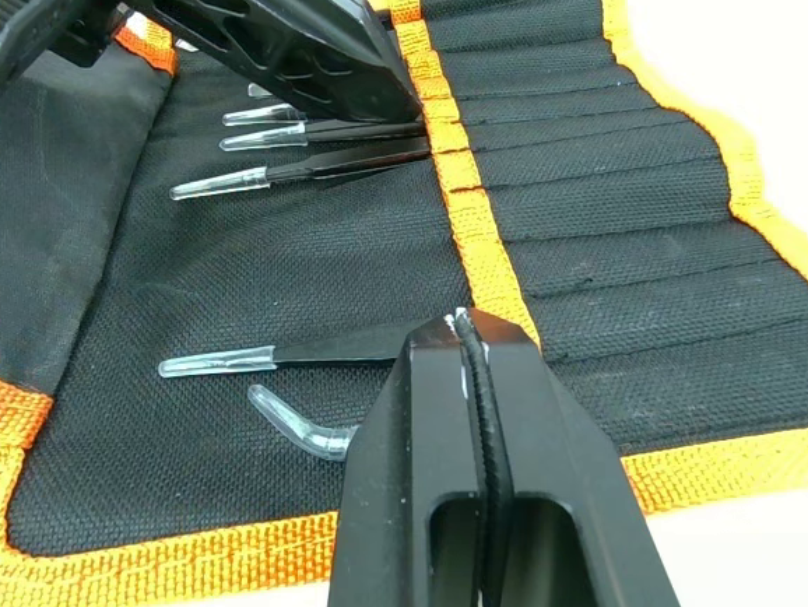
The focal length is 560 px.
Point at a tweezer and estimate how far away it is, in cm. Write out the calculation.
Position in the image: (380, 155)
Edge pixels: (169, 193), (428, 146)
Size in pixels = sqrt((428 - 169)^2 + (193 - 146)^2) = 263 px
Real size ≈ 7.1 cm
Depth = focal length * real size / size in pixels = 560 * 7.1 / 263 = 15.1 cm
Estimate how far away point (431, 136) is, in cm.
15.1
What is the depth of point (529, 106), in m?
0.160
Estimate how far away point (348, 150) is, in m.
0.153
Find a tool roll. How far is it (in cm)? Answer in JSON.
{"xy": [586, 206], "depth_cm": 12.9}
